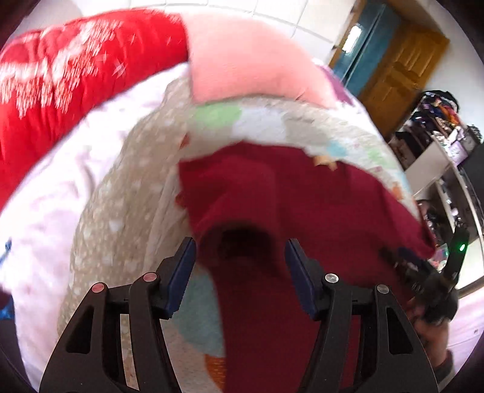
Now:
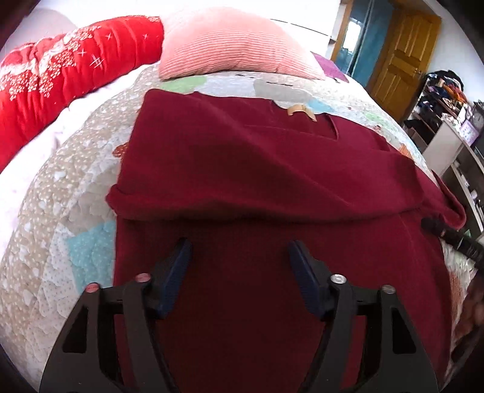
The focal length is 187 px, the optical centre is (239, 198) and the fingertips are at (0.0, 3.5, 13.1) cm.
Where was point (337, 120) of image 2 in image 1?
[350, 169]
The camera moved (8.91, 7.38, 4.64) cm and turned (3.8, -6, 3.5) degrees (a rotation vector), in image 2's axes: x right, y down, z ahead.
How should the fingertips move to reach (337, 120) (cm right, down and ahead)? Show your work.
In image 1: (350, 169)
Lens distortion: too large to triangulate
Estimated depth ≈ 25.0 cm
Right of the camera ≈ 15.6 cm
Down from the camera ≈ -12.4 cm
From the fingertips = (right, down, depth) − fingertips = (15.6, -12.4, 25.0) − (0.0, 3.5, 13.1) = (15.6, -15.9, 11.9) cm
Would closing now pinch that exact spot? no
